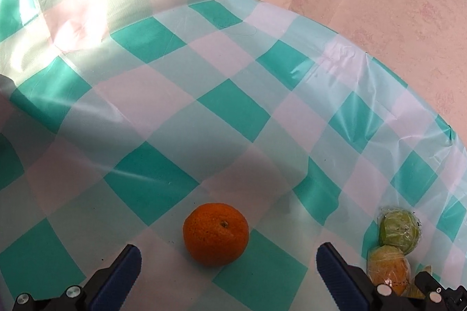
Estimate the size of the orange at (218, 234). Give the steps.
Real span ≈ 4.0 cm
Edge pixels: (183, 234), (249, 234)
Span in the image = 249 − 183 = 66 px
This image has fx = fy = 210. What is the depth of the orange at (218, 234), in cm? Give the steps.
Distance = focal length × real span ÷ span in the image = 210 × 4.0 ÷ 66 = 12.7 cm
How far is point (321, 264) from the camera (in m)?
0.100
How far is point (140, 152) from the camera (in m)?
0.139
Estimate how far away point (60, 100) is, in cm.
10.3
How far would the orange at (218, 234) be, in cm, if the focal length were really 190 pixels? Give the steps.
Distance = focal length × real span ÷ span in the image = 190 × 4.0 ÷ 66 = 11.5 cm
